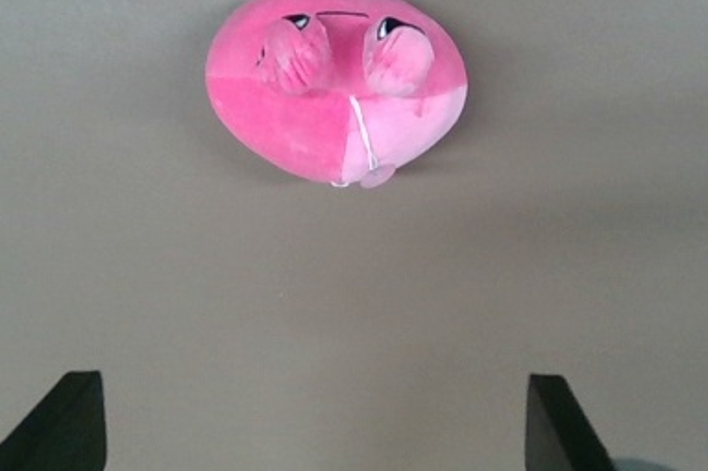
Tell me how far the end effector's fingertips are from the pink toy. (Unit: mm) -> It measures 314 millimetres.
